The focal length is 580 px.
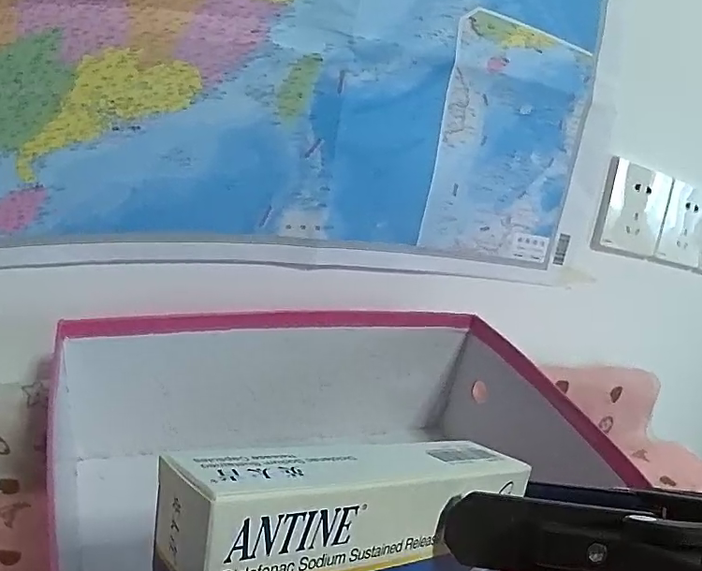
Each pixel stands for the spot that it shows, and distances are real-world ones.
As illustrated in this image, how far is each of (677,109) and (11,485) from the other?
637 millimetres

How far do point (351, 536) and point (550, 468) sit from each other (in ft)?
0.891

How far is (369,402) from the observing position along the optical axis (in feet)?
1.384

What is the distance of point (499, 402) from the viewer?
395mm

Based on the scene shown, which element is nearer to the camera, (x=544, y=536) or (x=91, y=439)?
(x=544, y=536)

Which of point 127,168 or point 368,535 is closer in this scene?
point 368,535

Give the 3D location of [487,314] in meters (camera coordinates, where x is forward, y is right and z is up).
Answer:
(0.478, 0.114, -0.022)

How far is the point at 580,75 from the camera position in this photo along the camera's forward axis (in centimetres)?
42.4

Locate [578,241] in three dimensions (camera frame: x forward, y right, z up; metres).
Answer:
(0.485, 0.200, 0.047)

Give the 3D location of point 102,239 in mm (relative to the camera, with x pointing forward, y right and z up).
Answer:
(343, -155, 36)

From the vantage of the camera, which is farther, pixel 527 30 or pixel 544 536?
pixel 527 30

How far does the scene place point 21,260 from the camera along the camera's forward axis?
32.6cm

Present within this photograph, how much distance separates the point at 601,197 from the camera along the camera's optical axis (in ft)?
1.560

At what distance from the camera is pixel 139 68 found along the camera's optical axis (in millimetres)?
316

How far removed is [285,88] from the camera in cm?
35.4

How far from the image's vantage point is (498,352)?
400mm

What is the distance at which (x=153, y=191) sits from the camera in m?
0.346

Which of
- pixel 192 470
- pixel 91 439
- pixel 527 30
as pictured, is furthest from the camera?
pixel 527 30

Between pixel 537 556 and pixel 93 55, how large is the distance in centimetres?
33.5

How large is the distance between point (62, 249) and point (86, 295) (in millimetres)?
36

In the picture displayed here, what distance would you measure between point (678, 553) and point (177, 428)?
0.332m

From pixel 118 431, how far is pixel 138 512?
59 millimetres

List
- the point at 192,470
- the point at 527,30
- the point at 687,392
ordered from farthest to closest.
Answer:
the point at 687,392
the point at 527,30
the point at 192,470
